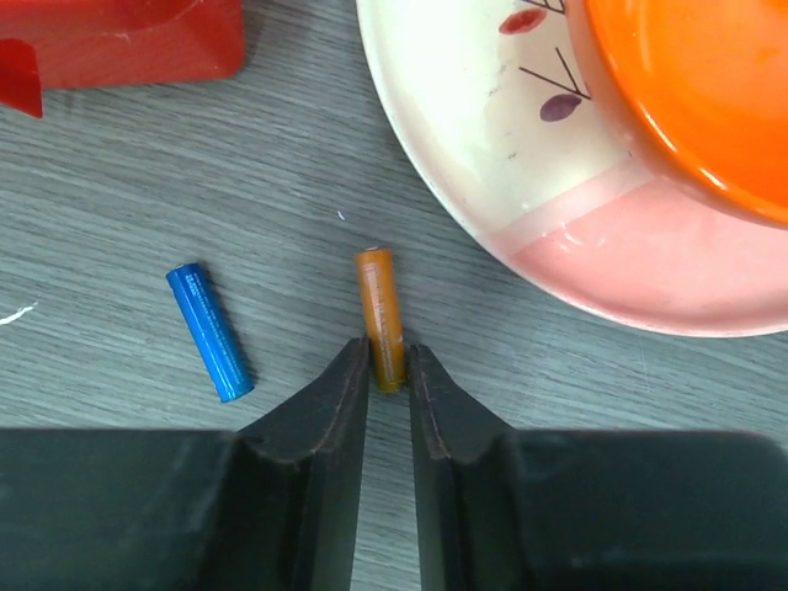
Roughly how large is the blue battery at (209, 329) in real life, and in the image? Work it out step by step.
Physical size ~ 4.2 cm
Endpoints: (181, 266), (239, 396)
Size in pixels = sqrt((239 - 181)**2 + (396 - 266)**2) = 142 px
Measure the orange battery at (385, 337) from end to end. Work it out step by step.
Physical size ~ 4.3 cm
Endpoints: (372, 249), (393, 391)
Size in pixels = sqrt((393 - 372)**2 + (391 - 249)**2) = 144 px
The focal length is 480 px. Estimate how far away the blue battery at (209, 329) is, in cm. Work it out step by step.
Distance from the camera = focal length * physical size / size in pixels = 480 * 4.2 / 142 = 14.2 cm
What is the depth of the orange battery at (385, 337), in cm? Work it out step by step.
Distance from the camera = focal length * physical size / size in pixels = 480 * 4.3 / 144 = 14.3 cm
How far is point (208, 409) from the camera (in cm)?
15.1
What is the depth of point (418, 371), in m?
0.116
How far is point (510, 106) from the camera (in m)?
0.139
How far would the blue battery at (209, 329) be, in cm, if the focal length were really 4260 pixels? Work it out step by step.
Distance from the camera = focal length * physical size / size in pixels = 4260 * 4.2 / 142 = 126.0 cm
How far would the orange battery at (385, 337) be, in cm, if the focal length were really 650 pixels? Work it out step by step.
Distance from the camera = focal length * physical size / size in pixels = 650 * 4.3 / 144 = 19.4 cm
